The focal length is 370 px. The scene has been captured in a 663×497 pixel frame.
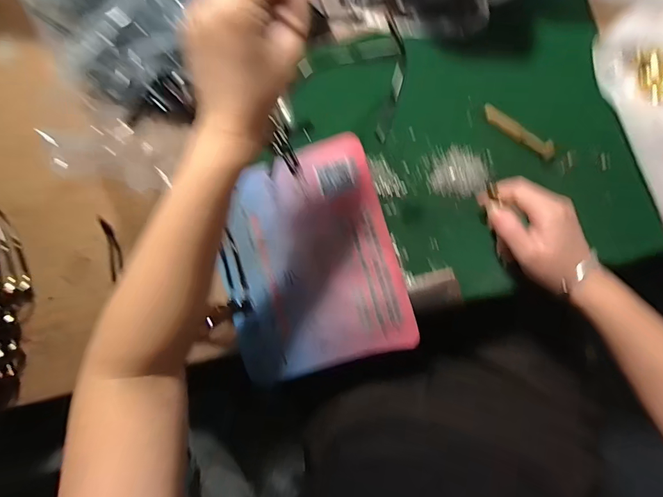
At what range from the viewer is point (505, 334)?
1.534ft

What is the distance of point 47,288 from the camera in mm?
472

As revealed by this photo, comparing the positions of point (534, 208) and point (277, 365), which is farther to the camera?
point (277, 365)

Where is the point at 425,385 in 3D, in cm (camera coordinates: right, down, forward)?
(12.5, 18.2, 49.6)

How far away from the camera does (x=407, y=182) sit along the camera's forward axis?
405 millimetres

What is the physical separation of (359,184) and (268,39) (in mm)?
201

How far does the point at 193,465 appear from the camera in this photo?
625mm

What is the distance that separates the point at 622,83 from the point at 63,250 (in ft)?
2.143

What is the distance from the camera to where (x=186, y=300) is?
28.0 centimetres

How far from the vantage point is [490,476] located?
0.446 meters

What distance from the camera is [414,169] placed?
40.3 centimetres

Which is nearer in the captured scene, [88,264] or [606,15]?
[606,15]

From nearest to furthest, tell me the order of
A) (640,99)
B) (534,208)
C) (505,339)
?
1. (534,208)
2. (640,99)
3. (505,339)

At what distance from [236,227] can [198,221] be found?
6.37 inches

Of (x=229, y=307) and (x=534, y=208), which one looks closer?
(x=534, y=208)

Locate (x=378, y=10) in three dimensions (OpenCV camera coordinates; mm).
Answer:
(53, -267, 419)

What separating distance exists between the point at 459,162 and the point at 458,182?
0.85 inches

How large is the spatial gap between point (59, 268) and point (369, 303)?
1.279 feet

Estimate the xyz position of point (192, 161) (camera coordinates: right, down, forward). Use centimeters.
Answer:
(-9.7, -6.1, 26.1)

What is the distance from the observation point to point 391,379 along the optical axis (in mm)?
503

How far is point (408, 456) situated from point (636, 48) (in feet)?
1.694

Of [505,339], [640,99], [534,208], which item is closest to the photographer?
[534,208]

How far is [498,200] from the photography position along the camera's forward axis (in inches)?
13.69
